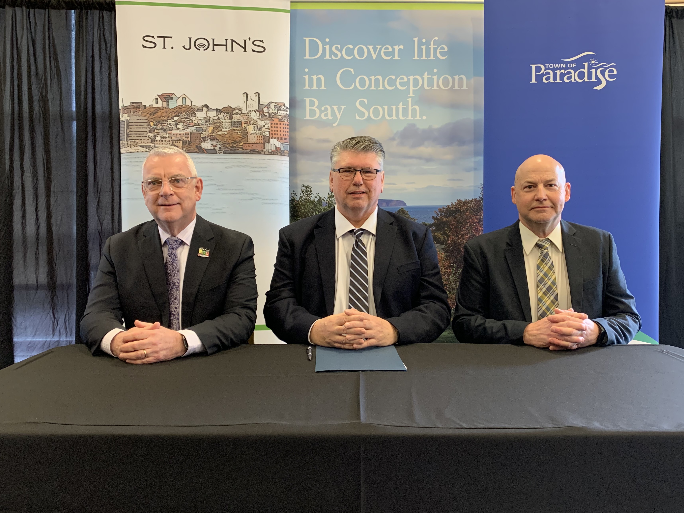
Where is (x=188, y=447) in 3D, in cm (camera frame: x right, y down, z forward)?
(-30, 37, 92)

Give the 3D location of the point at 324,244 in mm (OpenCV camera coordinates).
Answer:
(-77, -54, 2037)

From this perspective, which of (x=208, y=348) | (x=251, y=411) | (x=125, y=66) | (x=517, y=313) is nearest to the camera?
(x=251, y=411)

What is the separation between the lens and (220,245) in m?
1.95

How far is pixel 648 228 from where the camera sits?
267cm

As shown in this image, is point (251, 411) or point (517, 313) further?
point (517, 313)

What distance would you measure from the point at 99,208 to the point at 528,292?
285cm

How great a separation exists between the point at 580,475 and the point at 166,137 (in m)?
2.89

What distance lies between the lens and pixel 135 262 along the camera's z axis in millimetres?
1882

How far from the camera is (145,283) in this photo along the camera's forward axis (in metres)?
1.87

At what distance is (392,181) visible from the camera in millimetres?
3410

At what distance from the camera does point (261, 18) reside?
2992 millimetres

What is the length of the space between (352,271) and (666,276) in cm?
258

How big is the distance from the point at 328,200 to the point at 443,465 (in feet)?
8.63

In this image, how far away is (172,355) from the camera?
143cm

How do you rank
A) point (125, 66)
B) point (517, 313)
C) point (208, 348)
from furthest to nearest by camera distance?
1. point (125, 66)
2. point (517, 313)
3. point (208, 348)

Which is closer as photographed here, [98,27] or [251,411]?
[251,411]

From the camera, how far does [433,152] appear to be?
335 cm

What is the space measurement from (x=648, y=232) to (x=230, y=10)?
291cm

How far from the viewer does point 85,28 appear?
10.5ft

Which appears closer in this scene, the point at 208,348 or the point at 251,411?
the point at 251,411

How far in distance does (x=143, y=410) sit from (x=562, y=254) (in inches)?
64.5

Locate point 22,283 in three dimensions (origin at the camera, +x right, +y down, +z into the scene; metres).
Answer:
(-2.18, 0.18, 3.26)
